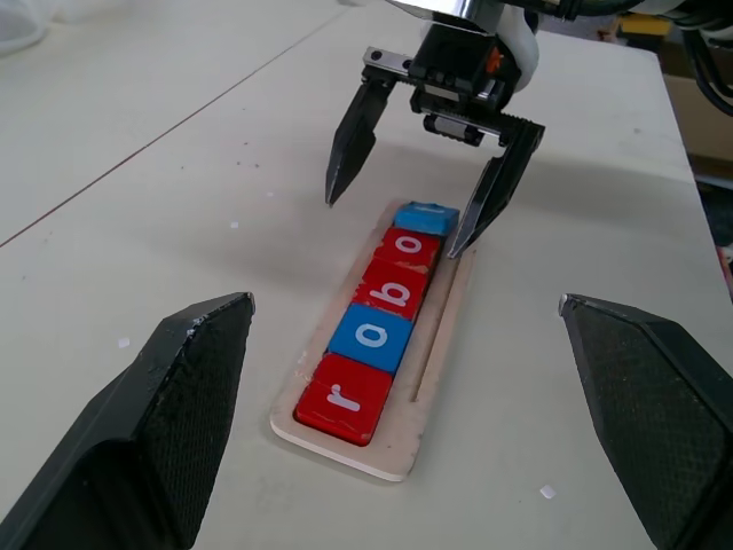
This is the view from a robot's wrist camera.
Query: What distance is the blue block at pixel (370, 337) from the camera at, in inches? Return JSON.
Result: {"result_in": 8.2}
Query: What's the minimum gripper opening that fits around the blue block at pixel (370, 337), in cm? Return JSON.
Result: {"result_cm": 3.2}
